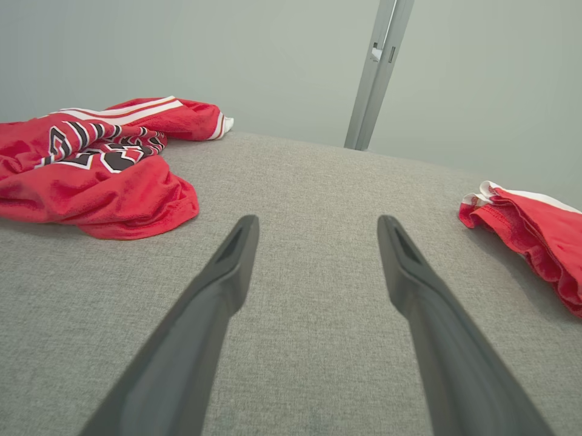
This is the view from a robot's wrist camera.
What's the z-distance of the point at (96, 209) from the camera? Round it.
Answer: 0.23 m
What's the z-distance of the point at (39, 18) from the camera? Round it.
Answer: 0.63 m
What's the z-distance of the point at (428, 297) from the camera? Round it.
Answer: 0.07 m
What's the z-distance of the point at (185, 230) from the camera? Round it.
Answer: 0.25 m
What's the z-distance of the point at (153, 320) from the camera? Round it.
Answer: 0.19 m
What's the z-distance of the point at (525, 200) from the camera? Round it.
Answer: 0.27 m
